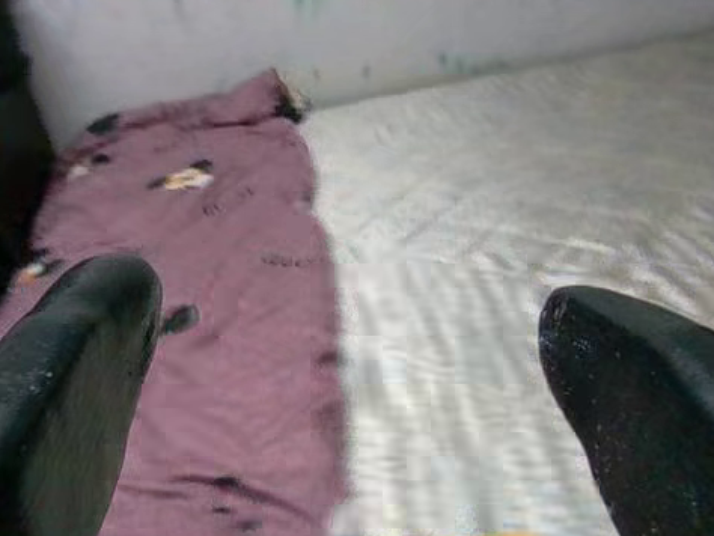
1. I need to know which of point (368,399) and point (61,414) is farther from the camera. Tell me briefly.
Point (368,399) is deeper.
2. Of the two, point (571,512) and point (119,199), which one is farther back? Tell me briefly.
Point (119,199), I'd say.
3. For this image, determine the depth of point (672,505). Tell me briefly.
Estimated at 7.2 cm.
4. In this picture, how far from the camera is point (698,172)? Tell me briefly.
It's 93.5 cm away.
